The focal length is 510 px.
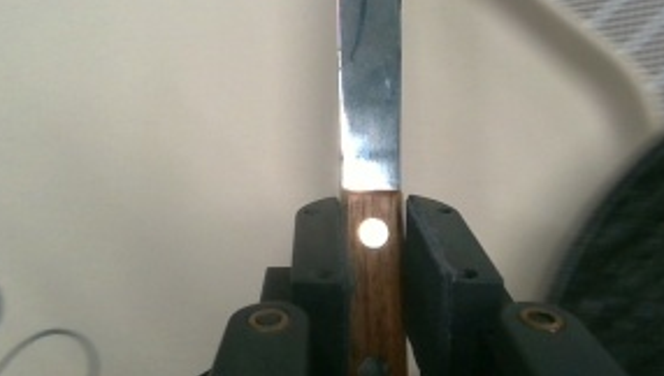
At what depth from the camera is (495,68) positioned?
0.492 ft

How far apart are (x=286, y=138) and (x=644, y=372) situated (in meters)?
0.109

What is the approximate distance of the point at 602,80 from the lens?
0.139m

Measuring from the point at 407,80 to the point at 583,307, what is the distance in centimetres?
7.9

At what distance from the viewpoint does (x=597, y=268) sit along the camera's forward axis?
11.4 centimetres

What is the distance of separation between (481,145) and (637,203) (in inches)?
1.69

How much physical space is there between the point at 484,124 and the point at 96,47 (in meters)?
0.127

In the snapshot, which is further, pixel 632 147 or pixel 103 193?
pixel 103 193

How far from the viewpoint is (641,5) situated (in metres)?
0.152

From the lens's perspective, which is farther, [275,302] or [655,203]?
[655,203]

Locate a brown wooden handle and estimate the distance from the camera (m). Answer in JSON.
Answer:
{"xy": [370, 307], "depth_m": 0.088}

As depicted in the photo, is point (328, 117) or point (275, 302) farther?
point (328, 117)

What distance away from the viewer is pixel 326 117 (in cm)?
15.3

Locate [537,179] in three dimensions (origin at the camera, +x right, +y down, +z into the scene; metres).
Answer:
(0.057, -0.002, 0.141)

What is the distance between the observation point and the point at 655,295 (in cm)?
11.4

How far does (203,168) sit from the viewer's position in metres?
0.153

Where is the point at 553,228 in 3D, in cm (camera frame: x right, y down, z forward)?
(6.0, 1.1, 13.6)

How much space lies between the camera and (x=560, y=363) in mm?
59
